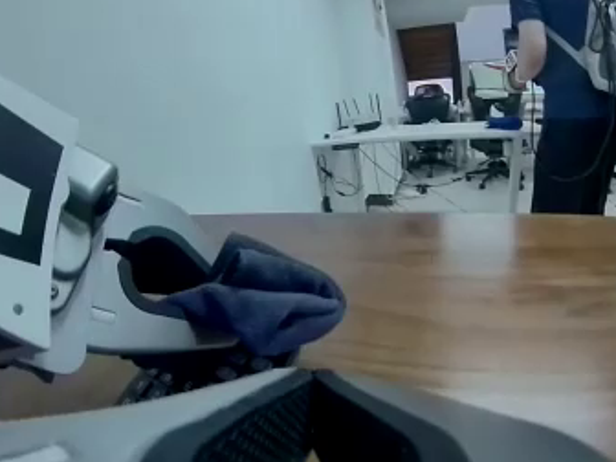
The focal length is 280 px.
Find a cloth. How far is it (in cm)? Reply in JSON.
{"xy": [266, 297], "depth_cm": 13.5}
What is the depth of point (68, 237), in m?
0.097
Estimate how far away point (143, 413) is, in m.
0.064
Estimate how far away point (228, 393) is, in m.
0.083
